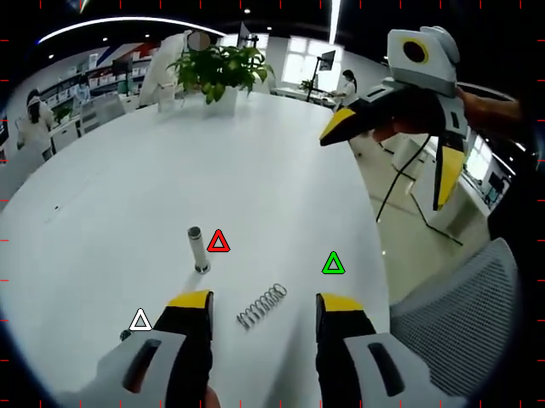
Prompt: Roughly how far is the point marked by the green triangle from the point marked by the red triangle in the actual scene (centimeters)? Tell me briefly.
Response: Straight line: 14.1 centimeters.

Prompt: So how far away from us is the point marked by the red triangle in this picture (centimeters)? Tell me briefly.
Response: Maybe 20.3 centimeters.

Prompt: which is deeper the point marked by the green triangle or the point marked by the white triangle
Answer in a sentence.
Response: The point marked by the green triangle is the farther one.

